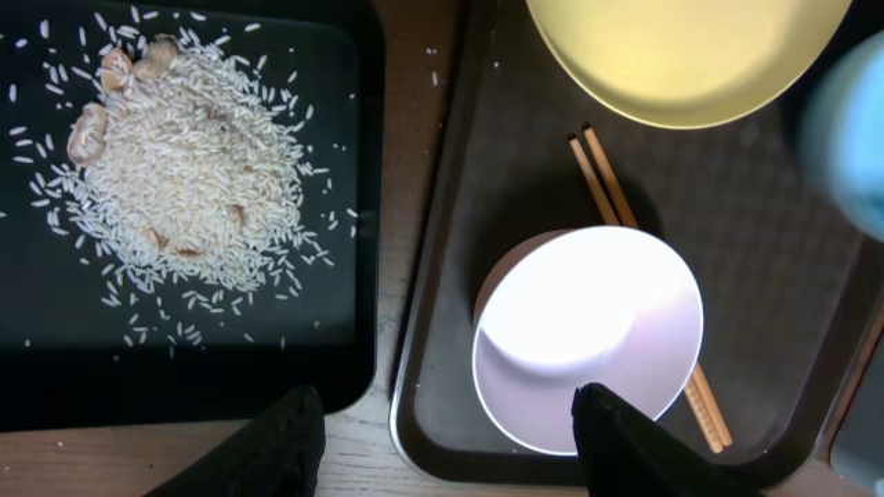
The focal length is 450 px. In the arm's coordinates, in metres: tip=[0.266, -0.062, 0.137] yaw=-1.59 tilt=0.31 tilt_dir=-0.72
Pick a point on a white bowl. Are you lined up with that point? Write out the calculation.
White bowl: at (587, 318)
Where the gripper would land: (387, 252)
Gap right in the image ≈ 0.115 m
Gap up in the image ≈ -0.042 m
Image right, in the arm's axes = (cos(yaw), sin(yaw)) = (cos(-1.59), sin(-1.59)) = (-0.019, -1.000)
Image up, in the arm's axes = (-sin(yaw), cos(yaw)) = (1.000, -0.019)
Move = gap right × image right + gap up × image up = 0.115 × (-0.019, -1.000) + (-0.042) × (1.000, -0.019) = (-0.044, -0.114) m
Target = tip + move = (0.266, -0.062) + (-0.044, -0.114) = (0.222, -0.176) m
Length of the move = √((-0.044)² + (-0.114)²) = 0.122 m
Lined up (within 0.02 m)? 0.122 ≥ 0.02, so no
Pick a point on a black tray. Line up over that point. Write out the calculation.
Black tray: at (90, 381)
Where the gripper would land: (387, 252)
Gap right in the image ≈ -0.144 m
Gap up in the image ≈ -0.057 m
Image right, in the arm's axes = (cos(yaw), sin(yaw)) = (cos(-1.59), sin(-1.59)) = (-0.019, -1.000)
Image up, in the arm's axes = (-sin(yaw), cos(yaw)) = (1.000, -0.019)
Move = gap right × image right + gap up × image up = -0.144 × (-0.019, -1.000) + (-0.057) × (1.000, -0.019) = (-0.054, 0.145) m
Target = tip + move = (0.266, -0.062) + (-0.054, 0.145) = (0.212, 0.083) m
Length of the move = √((-0.054)² + 0.145²) = 0.155 m
Lined up already (within 0.02 m)? 0.155 ≥ 0.02, so no
